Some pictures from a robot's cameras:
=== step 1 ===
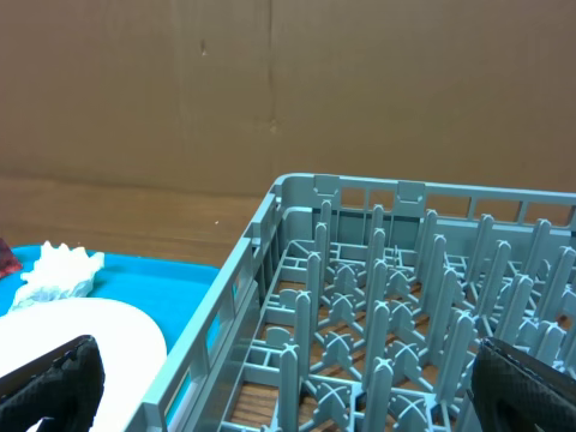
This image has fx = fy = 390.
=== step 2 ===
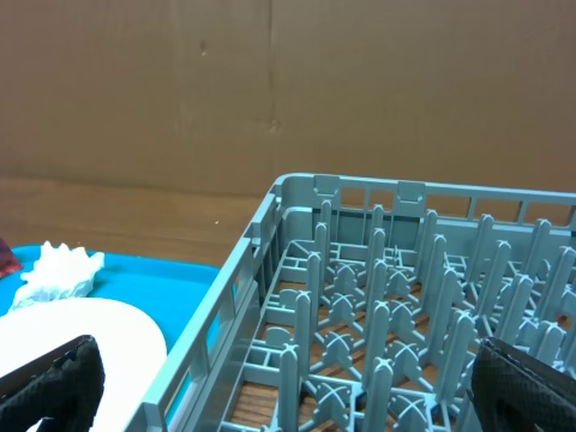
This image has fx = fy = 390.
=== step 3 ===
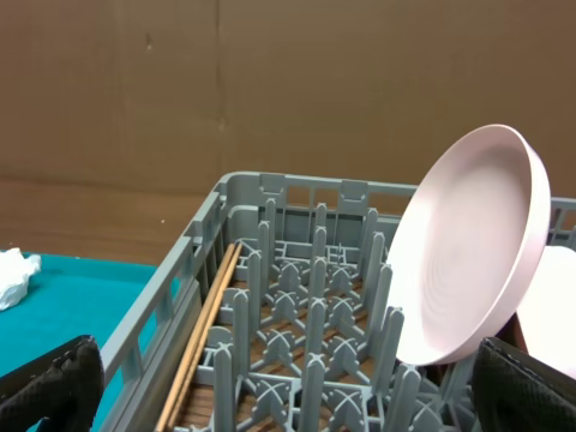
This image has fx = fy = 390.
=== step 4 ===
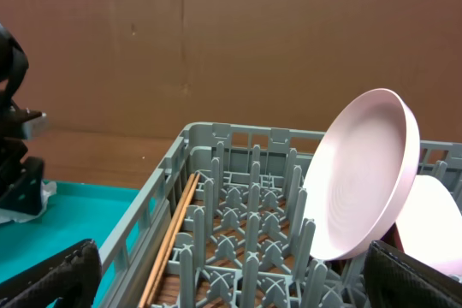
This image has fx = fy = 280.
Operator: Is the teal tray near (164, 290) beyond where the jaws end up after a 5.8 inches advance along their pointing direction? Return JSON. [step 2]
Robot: {"value": true}
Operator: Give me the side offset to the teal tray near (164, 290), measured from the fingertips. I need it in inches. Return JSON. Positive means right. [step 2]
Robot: {"right_in": -5.2}
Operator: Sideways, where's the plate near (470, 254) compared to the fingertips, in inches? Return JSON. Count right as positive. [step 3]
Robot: {"right_in": 5.2}
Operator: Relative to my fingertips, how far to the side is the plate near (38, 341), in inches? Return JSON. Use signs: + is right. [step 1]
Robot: {"right_in": -8.5}
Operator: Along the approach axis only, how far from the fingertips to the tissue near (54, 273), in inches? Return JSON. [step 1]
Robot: {"value_in": 10.3}
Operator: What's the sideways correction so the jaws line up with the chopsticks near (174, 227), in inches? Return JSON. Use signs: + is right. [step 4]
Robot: {"right_in": -2.8}
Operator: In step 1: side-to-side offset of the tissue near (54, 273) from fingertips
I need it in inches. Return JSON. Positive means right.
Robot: {"right_in": -9.4}
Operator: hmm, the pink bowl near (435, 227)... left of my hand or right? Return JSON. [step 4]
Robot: {"value": "right"}
